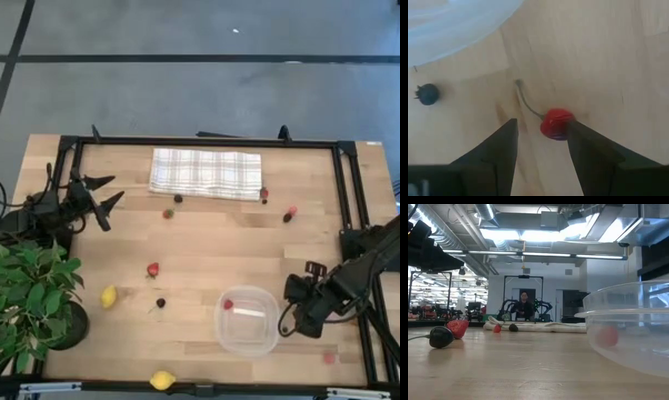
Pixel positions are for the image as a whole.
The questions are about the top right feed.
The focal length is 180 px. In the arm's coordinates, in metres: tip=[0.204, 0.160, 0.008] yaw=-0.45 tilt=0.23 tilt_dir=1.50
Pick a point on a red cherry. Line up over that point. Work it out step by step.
Red cherry: at (556, 122)
Spot straight below the gripper: (545, 123)
Error right in the image: about 0.008 m
Error up in the image: about 0.002 m
Image right, in the arm's axes = (cos(yaw), sin(yaw)) = (cos(-0.45), sin(-0.45)) = (0.900, -0.435)
Image up, in the arm's axes = (-sin(yaw), cos(yaw)) = (0.435, 0.900)
Move = error right * image right + error up * image up = 0.008 * (0.900, -0.435) + 0.002 * (0.435, 0.900) = (0.008, -0.002) m
Goal = tip + move = (0.204, 0.160) + (0.008, -0.002) = (0.212, 0.158) m
Distance to move = sqrt(0.008^2 + (-0.002)^2) = 0.008 m
Lined up already (within 0.02 m)? 0.008 < 0.02, so yes
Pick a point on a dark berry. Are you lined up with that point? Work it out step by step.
Dark berry: at (428, 94)
Spot straight below the gripper: (545, 123)
Error right in the image: about -0.080 m
Error up in the image: about 0.019 m
Image right, in the arm's axes = (cos(yaw), sin(yaw)) = (cos(-0.45), sin(-0.45)) = (0.900, -0.435)
Image up, in the arm's axes = (-sin(yaw), cos(yaw)) = (0.435, 0.900)
Move = error right * image right + error up * image up = -0.080 * (0.900, -0.435) + 0.019 * (0.435, 0.900) = (-0.064, 0.052) m
Goal = tip + move = (0.204, 0.160) + (-0.064, 0.052) = (0.140, 0.212) m
Distance to move = sqrt((-0.064)^2 + 0.052^2) = 0.082 m
Lined up (within 0.02 m)? 0.082 >= 0.02, so no
